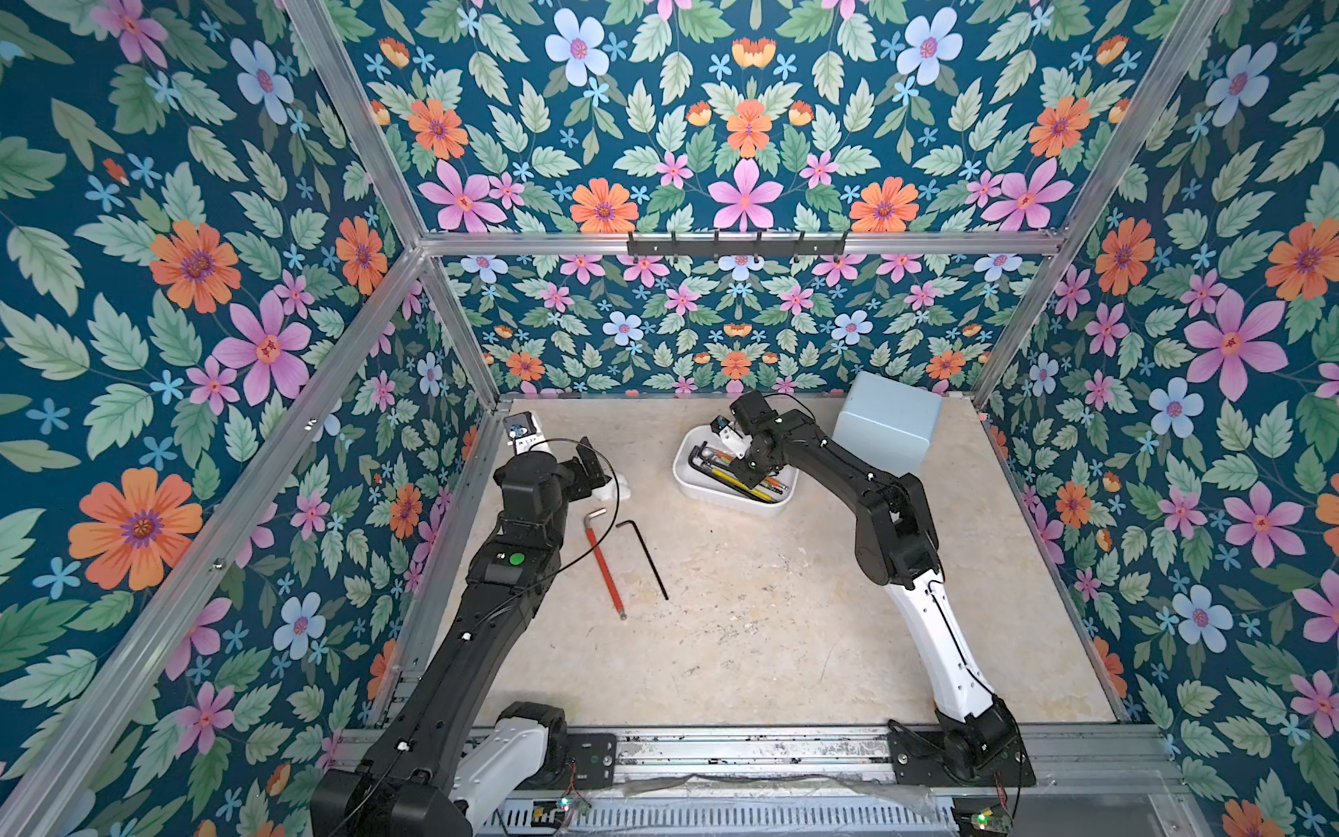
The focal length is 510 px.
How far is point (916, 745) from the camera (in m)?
0.760
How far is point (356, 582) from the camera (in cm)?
82.1
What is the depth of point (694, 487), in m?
0.981
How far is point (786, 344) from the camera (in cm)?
115.7
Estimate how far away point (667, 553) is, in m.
0.969
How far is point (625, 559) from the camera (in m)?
0.965
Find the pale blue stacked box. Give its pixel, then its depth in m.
(894, 424), 0.957 m
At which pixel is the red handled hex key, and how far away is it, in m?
(589, 532), 1.000 m
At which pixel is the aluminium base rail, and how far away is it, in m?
(906, 767), 0.745 m
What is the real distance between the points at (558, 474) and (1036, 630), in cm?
84.7
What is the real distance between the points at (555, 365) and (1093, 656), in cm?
121.2
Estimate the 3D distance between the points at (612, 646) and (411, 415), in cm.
57.6
